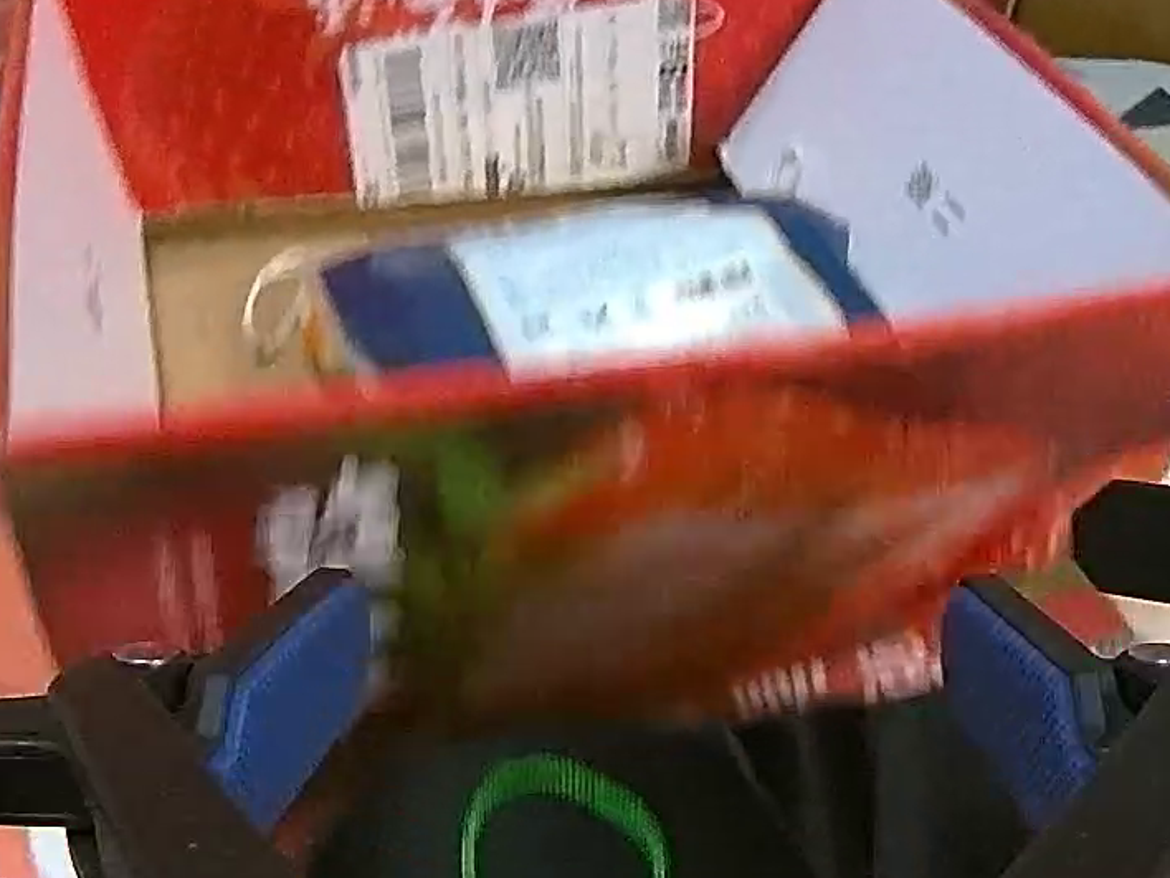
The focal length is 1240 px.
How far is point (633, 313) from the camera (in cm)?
34.2
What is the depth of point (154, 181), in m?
0.41
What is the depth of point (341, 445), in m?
0.21
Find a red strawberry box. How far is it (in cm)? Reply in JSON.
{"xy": [237, 98], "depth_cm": 39.9}
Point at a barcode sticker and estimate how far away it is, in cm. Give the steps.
Location: (567, 98)
Edges: (348, 132), (691, 80)
Span in pixels = √((691 − 348)² + (132 − 80)²) = 347 px
Real span ≈ 12.9 cm
Distance from the camera = focal length × real span / span in pixels = 1240 × 12.9 / 347 = 46.1 cm
